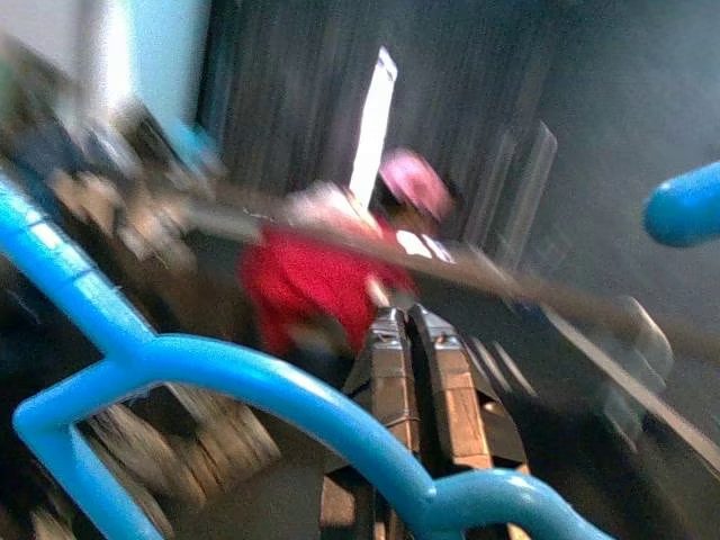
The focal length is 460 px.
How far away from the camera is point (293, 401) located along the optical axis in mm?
61

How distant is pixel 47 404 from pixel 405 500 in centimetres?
6.5

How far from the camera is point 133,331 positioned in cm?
7.5

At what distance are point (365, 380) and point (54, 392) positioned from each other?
0.187ft

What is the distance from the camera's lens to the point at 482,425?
0.233ft

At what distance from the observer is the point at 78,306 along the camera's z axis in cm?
7.5

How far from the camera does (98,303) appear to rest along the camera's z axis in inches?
2.96

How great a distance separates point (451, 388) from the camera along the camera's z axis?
0.247 ft

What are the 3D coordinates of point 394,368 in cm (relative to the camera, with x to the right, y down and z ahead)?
(0.6, 1.9, 7.9)

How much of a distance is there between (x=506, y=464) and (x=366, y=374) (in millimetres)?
26

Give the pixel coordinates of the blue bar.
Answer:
(259, 381)

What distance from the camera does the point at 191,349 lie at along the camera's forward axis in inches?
2.69

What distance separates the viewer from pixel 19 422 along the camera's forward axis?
0.225 feet

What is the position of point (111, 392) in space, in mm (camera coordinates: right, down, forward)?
(-42, 22, 76)

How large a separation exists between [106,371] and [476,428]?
0.202ft
